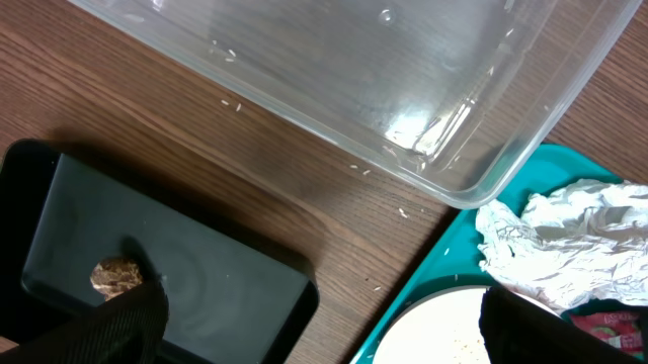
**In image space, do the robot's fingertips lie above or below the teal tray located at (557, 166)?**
below

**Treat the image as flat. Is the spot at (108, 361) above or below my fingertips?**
below

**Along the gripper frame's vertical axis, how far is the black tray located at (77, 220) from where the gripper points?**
down by 92 mm

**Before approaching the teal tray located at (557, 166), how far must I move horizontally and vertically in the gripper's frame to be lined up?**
right by 189 mm, down by 32 mm

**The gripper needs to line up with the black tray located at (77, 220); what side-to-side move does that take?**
left by 228 mm

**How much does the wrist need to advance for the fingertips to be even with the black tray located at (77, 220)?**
roughly 184 mm

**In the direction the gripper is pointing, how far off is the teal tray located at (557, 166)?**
roughly 173 mm

